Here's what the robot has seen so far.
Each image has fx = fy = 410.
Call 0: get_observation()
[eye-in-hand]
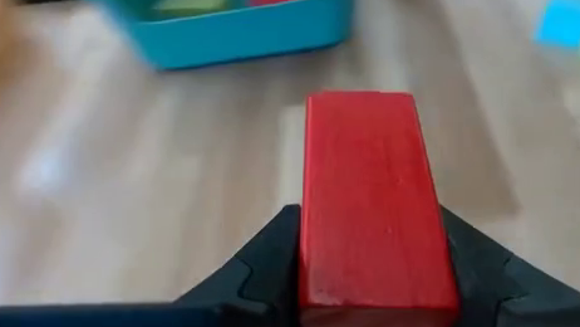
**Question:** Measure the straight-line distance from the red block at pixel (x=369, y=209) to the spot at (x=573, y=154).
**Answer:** ~19.7 centimeters.

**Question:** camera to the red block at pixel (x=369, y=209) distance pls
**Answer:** ~8.6 centimeters.

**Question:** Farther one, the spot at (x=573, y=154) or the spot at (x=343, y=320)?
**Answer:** The spot at (x=573, y=154).

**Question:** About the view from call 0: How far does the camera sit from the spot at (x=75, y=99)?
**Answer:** ~33.9 centimeters.

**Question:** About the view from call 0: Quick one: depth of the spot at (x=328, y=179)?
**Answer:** ~9.2 centimeters.

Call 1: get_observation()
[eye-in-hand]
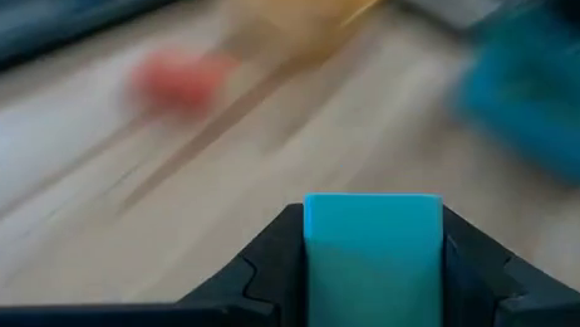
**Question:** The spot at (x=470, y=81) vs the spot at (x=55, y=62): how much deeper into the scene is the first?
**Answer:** ~7.2 centimeters.

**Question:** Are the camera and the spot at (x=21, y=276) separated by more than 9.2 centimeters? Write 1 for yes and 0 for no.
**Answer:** 1

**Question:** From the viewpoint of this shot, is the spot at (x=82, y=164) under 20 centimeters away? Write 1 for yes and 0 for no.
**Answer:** 0

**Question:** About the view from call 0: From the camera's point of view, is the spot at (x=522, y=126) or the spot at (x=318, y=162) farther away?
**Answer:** The spot at (x=522, y=126).

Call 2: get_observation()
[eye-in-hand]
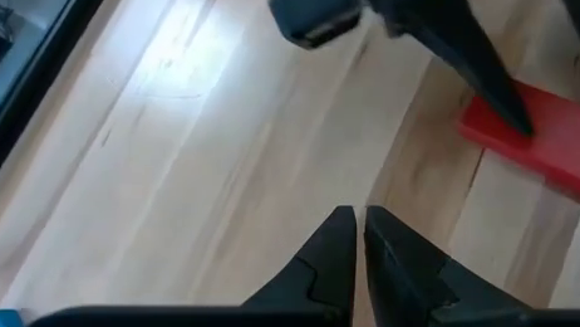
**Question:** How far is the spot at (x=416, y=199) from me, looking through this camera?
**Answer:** ~19.0 centimeters.

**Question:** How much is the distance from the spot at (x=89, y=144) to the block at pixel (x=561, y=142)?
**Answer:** ~31.3 centimeters.

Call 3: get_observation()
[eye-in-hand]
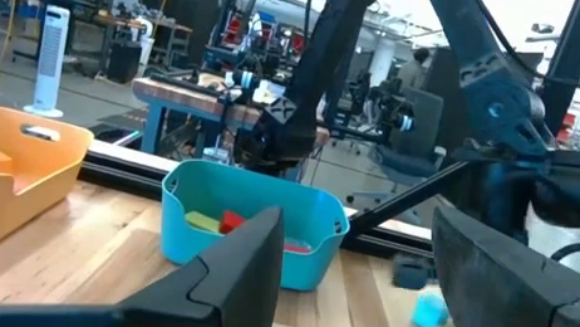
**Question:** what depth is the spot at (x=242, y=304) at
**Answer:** ~7.0 centimeters.

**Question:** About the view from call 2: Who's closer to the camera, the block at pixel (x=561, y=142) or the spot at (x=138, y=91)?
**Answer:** The block at pixel (x=561, y=142).

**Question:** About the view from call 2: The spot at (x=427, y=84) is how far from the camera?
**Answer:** ~20.6 centimeters.

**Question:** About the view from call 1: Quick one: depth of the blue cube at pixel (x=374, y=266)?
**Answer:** ~8.2 centimeters.

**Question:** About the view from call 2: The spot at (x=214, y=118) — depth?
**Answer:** ~27.1 centimeters.

